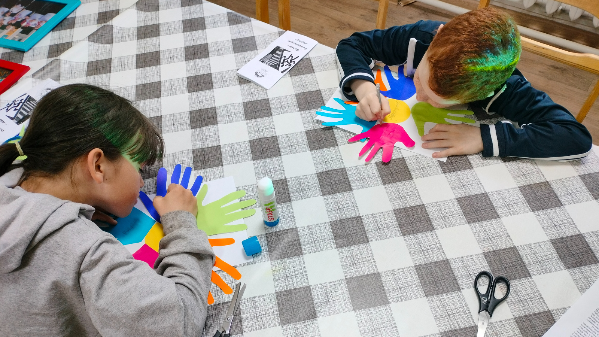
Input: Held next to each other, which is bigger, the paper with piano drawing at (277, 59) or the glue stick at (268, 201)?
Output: The paper with piano drawing wins.
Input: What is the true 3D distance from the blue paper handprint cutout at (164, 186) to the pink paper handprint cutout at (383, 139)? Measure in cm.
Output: It's about 47.5 cm.
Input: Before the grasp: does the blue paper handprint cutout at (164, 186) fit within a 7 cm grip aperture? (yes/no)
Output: No.
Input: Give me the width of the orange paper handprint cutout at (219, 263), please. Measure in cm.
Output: 12.0 cm
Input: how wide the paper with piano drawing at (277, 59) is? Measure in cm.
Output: Just about 8.1 cm.
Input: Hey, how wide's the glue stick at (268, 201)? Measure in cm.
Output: Just about 3.0 cm.
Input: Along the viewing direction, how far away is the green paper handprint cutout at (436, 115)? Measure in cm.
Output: It's about 107.9 cm away.
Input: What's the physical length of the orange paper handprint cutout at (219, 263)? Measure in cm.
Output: Maybe 19.3 cm.
